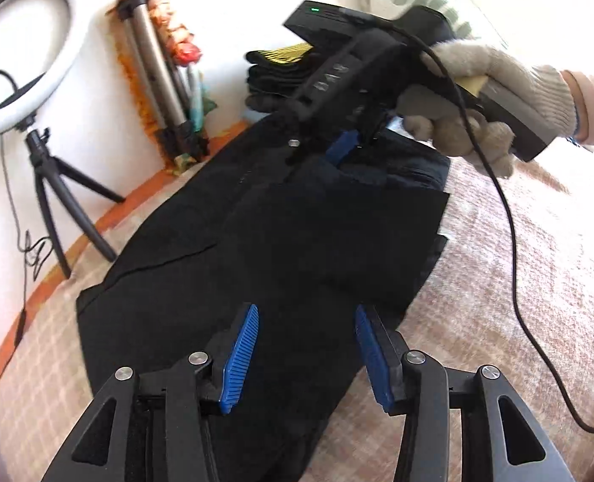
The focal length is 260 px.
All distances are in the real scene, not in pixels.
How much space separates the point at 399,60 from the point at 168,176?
357 mm

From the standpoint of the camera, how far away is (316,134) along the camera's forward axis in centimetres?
16.4

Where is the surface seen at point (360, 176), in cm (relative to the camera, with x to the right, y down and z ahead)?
(6.4, -6.5, 25.2)

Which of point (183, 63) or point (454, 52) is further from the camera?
point (183, 63)

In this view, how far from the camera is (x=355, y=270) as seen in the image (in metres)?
0.174

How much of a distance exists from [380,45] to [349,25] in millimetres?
41

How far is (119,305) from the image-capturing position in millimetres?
191

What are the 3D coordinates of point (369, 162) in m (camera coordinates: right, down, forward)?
(0.075, -0.081, 0.255)

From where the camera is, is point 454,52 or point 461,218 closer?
point 454,52

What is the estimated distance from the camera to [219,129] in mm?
436

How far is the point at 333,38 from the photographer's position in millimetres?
143

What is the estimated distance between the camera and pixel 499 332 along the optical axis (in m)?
0.132

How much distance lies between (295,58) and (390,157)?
0.216 meters

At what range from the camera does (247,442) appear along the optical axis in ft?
0.379

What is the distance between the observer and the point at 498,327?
134 mm

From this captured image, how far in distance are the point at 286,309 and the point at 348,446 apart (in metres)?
0.100

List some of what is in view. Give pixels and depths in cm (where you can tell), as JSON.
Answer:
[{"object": "black pants", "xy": [277, 230]}, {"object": "pale checked blanket", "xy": [502, 298], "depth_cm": 14.6}]

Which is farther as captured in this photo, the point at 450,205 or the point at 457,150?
the point at 450,205
